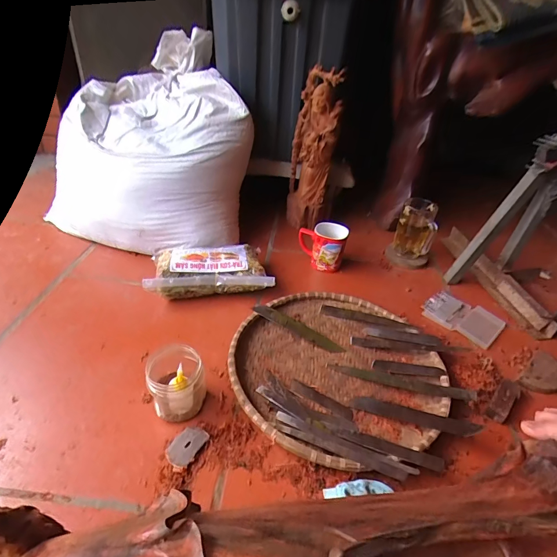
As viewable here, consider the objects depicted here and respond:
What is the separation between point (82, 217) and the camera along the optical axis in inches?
33.55

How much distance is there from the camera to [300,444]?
465mm

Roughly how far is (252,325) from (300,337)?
88 mm

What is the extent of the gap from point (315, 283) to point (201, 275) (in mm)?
272

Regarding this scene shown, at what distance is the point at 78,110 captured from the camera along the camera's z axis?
852 mm

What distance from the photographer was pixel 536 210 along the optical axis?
712 millimetres

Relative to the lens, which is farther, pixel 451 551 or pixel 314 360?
pixel 314 360

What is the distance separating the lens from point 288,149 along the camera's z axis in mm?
1026

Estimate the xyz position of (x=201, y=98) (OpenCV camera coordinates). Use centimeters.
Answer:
(-18.3, -42.5, 86.4)

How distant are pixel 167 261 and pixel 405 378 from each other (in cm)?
48.0

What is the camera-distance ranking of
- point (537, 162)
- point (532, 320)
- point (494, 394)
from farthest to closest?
point (532, 320), point (537, 162), point (494, 394)

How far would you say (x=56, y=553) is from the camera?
7.27 inches

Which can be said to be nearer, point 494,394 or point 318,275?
point 494,394

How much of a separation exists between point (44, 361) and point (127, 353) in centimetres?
12.5

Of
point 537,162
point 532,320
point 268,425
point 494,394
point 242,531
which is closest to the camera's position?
point 242,531

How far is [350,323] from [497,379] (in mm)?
254

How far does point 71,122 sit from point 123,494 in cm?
79.0

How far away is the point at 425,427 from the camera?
20.10 inches

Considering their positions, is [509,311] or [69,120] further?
[69,120]

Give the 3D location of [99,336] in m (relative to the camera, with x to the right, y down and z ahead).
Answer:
(-0.309, 0.101, 0.632)

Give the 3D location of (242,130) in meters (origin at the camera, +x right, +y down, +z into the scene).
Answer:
(-0.085, -0.346, 0.855)

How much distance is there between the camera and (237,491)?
1.439ft

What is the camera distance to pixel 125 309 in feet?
2.26
